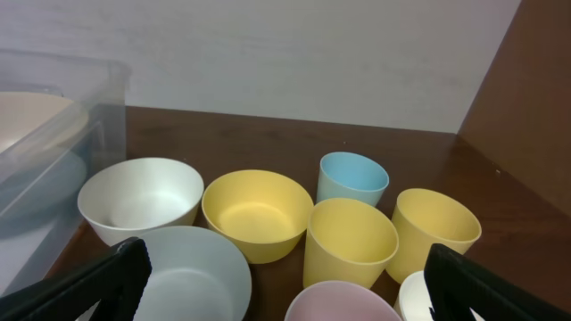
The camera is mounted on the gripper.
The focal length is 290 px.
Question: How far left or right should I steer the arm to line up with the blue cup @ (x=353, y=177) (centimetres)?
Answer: My estimate is 8.5 centimetres to the right.

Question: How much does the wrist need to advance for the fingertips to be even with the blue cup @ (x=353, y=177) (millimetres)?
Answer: Approximately 242 millimetres.

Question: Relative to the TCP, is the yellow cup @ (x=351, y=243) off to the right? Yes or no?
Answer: Yes.

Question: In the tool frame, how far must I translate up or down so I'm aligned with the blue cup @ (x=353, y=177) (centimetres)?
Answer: The up/down move of the end effector in its own frame that lines it up with the blue cup @ (x=353, y=177) is 9.7 centimetres down.

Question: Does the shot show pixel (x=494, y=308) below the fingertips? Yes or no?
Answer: Yes.

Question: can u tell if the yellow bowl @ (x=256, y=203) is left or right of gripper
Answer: For the yellow bowl @ (x=256, y=203), it's left.

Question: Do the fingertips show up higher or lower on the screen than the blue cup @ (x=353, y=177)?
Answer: The fingertips are lower in the photo.

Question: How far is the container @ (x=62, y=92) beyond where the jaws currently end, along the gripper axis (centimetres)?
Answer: About 28.6 centimetres, forward only.

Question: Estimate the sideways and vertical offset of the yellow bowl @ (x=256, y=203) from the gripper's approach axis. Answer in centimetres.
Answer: Go 3.5 centimetres to the left and 13.3 centimetres down.

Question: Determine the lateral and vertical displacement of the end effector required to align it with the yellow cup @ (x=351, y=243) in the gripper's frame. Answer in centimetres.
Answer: The alignment correction needed for the yellow cup @ (x=351, y=243) in the gripper frame is 6.7 centimetres to the right and 12.3 centimetres down.

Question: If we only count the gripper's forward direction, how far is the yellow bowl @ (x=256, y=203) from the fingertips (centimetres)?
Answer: 23.9 centimetres forward.

